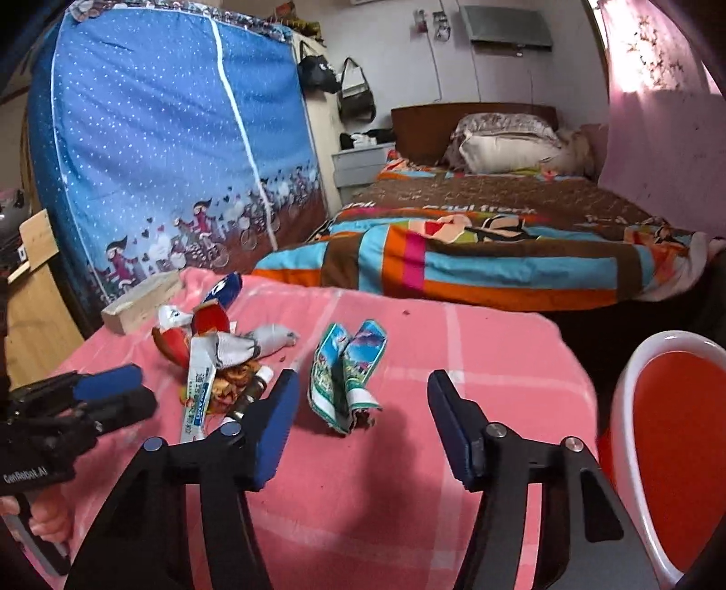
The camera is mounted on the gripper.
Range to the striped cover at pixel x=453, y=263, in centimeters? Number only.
47.7

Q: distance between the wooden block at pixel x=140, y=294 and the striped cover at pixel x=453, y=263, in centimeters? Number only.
50.3

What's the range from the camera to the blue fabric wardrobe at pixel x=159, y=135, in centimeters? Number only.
60.3

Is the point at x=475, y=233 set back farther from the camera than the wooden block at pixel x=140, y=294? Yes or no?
yes

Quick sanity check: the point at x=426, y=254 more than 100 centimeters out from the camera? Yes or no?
no

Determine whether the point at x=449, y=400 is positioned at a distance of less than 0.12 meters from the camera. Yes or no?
yes

